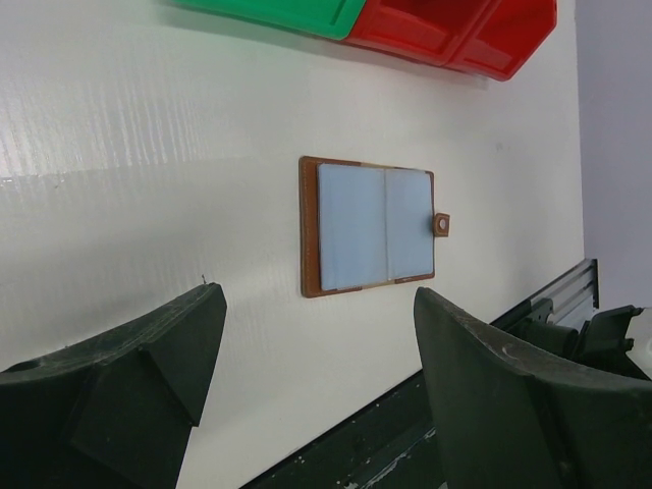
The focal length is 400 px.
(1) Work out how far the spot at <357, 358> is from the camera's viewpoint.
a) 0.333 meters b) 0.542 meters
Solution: a) 0.333 meters
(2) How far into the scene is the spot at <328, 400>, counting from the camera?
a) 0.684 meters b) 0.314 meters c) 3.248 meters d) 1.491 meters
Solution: b) 0.314 meters
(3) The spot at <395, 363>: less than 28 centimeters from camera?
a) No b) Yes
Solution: a) No
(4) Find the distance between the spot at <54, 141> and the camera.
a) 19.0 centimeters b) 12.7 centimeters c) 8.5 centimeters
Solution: a) 19.0 centimeters
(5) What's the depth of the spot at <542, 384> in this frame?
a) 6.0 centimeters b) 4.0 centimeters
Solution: a) 6.0 centimeters
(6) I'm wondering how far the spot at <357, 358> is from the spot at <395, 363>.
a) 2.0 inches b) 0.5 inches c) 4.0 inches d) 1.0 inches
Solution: a) 2.0 inches
